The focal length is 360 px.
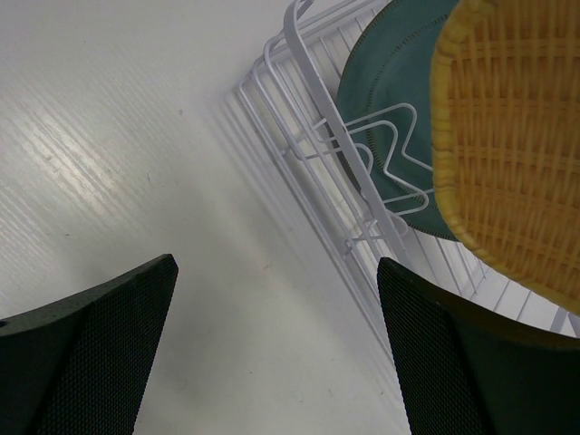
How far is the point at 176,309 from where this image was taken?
25.2cm

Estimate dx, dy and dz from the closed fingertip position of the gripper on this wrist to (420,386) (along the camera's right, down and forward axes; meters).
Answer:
(0.043, 0.030, -0.049)

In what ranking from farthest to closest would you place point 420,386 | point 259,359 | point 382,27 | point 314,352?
point 314,352
point 259,359
point 382,27
point 420,386

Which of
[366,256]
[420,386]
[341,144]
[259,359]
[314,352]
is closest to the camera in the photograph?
[420,386]

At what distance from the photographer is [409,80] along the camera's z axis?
10.73 inches

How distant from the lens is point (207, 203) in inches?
10.55

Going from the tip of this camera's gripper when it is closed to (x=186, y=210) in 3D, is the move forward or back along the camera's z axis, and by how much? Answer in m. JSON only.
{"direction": "forward", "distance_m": 0.109}

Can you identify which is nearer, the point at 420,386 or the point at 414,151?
the point at 420,386

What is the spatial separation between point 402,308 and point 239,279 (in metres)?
0.183

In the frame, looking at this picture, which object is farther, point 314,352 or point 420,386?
point 314,352

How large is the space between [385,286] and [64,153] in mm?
203

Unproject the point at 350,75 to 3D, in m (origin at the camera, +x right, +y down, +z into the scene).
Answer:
(0.051, -0.119, 0.292)

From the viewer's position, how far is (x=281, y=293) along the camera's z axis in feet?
0.995

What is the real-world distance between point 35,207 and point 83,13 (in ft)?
0.418

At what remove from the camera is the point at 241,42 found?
0.939ft

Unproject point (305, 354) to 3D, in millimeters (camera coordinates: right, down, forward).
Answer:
(15, 121, 316)

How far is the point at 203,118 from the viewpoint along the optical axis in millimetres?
267

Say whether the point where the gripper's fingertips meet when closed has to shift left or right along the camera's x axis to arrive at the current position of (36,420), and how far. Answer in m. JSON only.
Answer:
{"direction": "left", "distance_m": 0.046}

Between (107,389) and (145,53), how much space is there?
22.5 cm

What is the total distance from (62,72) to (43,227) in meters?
0.096

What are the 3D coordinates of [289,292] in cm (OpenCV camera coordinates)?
(0.1, 6.3, 30.7)

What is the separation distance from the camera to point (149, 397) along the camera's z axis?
0.240 metres

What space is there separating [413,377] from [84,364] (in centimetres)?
9.0

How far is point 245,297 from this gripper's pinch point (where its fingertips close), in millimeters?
144

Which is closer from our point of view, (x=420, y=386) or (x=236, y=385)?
(x=420, y=386)

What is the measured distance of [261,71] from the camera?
0.975ft

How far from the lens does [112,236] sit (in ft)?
0.755
